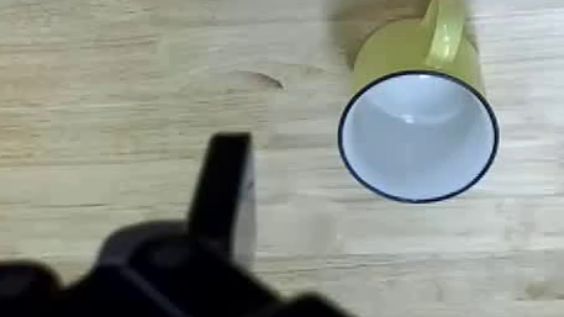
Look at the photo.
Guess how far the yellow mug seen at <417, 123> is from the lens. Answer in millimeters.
Roughly 627 mm from the viewpoint.
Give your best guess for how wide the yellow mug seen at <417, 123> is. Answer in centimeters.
Best guess: 9.2 cm.
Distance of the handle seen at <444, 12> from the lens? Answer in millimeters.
The handle seen at <444, 12> sits about 533 mm away.
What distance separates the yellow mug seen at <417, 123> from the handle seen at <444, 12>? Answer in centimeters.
Around 11.9 cm, point to point.
